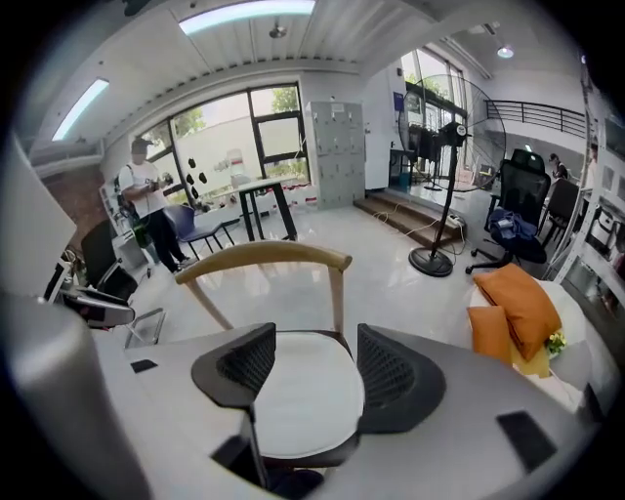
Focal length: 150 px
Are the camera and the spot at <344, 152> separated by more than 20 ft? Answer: No.
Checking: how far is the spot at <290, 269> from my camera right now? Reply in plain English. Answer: Relative to the camera, the spot at <290, 269> sits at a depth of 5.2 ft.
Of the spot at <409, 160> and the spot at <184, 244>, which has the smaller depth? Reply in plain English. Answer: Between the spot at <409, 160> and the spot at <184, 244>, the lens is nearest to the spot at <184, 244>.
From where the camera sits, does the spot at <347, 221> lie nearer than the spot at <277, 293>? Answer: No.
